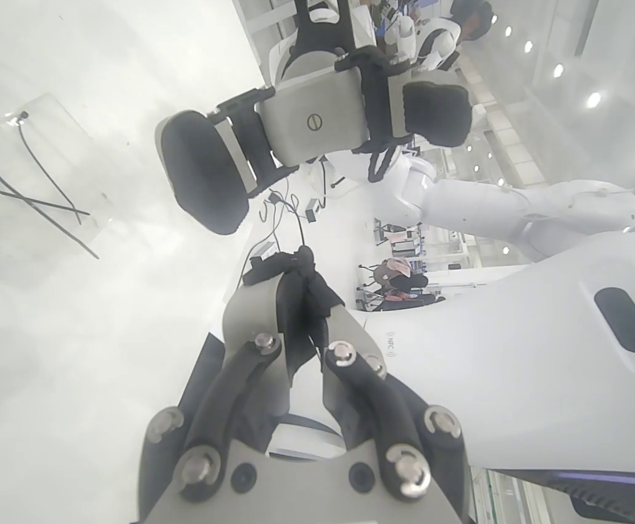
Give the depth of the spot at (x=287, y=29) relative to the camera. Measure in centimeters. Just the number.
247.9
How far into the scene is the spot at (x=68, y=325), counting from the camera (centimeters)? Just the number.
24.2
How much deeper does the spot at (x=71, y=476) sit in the image than the spot at (x=389, y=118) (centimeters)? Just the number.
7.7
distance camera the spot at (x=205, y=299)
Measure in centimeters. Just the number.
40.9
What's the camera depth reading for the spot at (x=137, y=51) (centimeters)? Just the number.
35.9
Guess how far the spot at (x=184, y=352) is from the lens. Measure in centimeters. Just the number.
35.9
